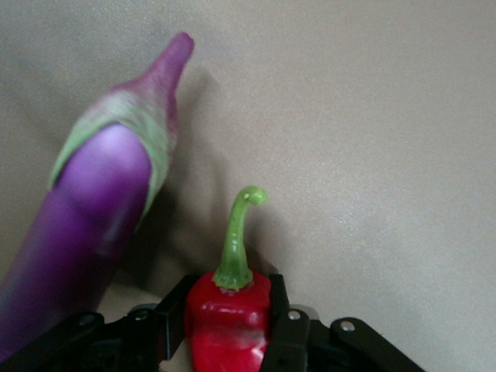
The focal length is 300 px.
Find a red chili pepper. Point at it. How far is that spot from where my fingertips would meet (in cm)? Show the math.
Where the fingertips would meet: at (231, 302), depth: about 16.4 cm
Red chili pepper: at (228, 302), depth: about 12.3 cm
Ahead = object depth - fingertip depth = 12.3 - 16.4 = -4.1 cm
Right of the fingertips: about 0.1 cm
Down from the fingertips: about -1.6 cm
Total distance = sqrt(ahead^2 + right^2 + down^2) = sqrt((-4.1)^2 + 0.1^2 + (-1.6)^2) = 4.4 cm
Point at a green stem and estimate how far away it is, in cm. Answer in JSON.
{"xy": [233, 274], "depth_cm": 13.0}
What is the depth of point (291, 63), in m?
0.13
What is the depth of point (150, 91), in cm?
10.9
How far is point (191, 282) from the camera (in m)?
0.15
